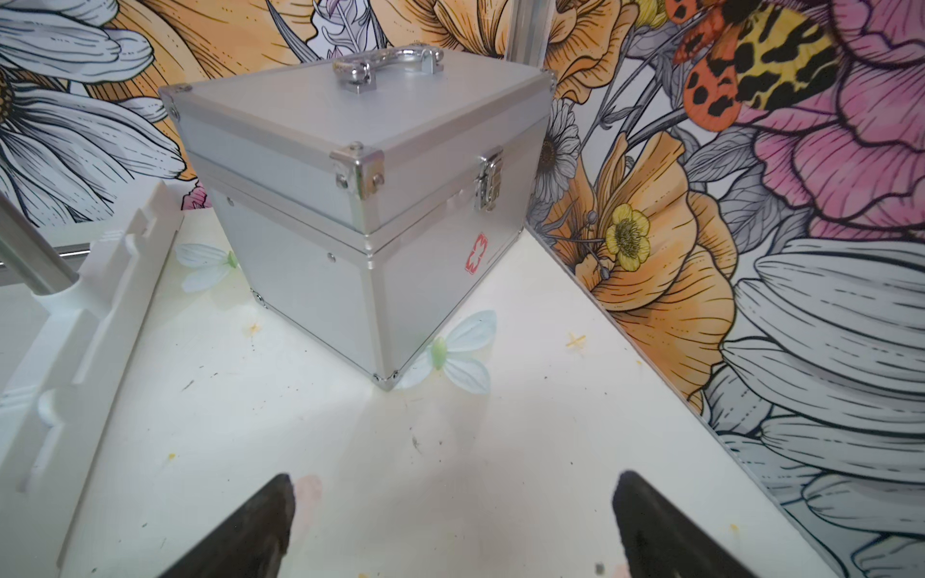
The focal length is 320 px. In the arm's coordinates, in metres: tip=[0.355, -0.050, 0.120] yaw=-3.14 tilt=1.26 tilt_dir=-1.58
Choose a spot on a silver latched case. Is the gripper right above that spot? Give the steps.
Silver latched case: pixel (350, 200)
Where the gripper would land: (445, 567)
Offset right in the image ≈ -0.052 m
Offset up in the image ≈ 0.106 m
Image right, in the arm's axes = (cos(yaw), sin(yaw)) = (cos(-3.14), sin(-3.14)) = (-1.000, -0.002)
Image up, in the arm's axes = (-sin(yaw), cos(yaw)) = (0.002, -1.000)
Move = offset right × image right + offset up × image up = -0.052 × (-1.000, -0.002) + 0.106 × (0.002, -1.000) = (0.052, -0.106) m
New position = tip + move = (0.355, -0.050) + (0.052, -0.106) = (0.407, -0.156) m
Length of the move = √(0.052² + (-0.106)²) = 0.118 m
Lined up (within 0.02 m)? 0.118 ≥ 0.02, so no
